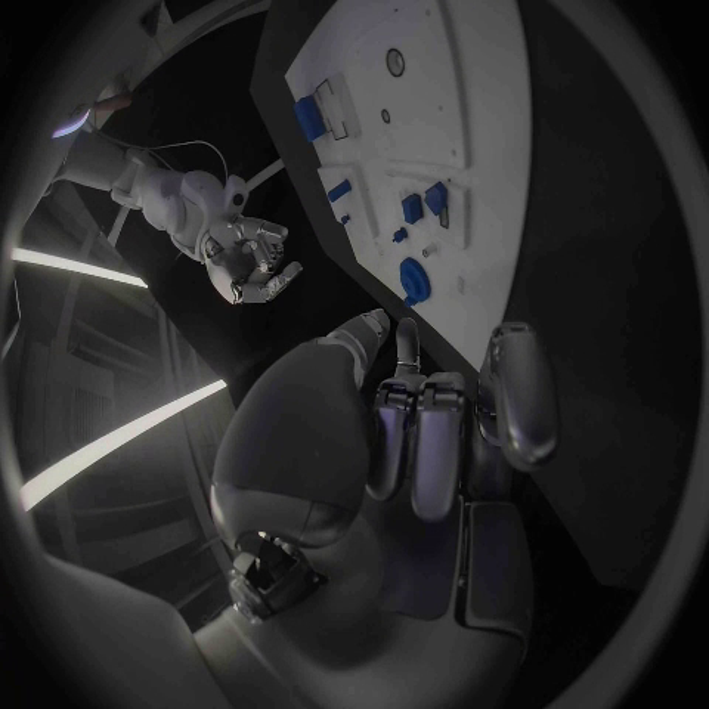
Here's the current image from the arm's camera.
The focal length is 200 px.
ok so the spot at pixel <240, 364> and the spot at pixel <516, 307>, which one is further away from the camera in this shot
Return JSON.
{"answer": "spot at pixel <240, 364>"}
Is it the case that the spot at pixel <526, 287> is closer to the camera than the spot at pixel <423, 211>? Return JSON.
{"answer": true}
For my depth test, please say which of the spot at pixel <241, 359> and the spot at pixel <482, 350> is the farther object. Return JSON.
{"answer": "spot at pixel <241, 359>"}
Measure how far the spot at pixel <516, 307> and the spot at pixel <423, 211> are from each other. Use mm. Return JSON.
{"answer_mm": 123}
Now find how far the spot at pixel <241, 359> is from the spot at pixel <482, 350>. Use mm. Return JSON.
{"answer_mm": 1295}
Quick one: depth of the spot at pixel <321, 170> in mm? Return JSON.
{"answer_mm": 315}
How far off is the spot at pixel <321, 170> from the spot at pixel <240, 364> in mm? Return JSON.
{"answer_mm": 1138}
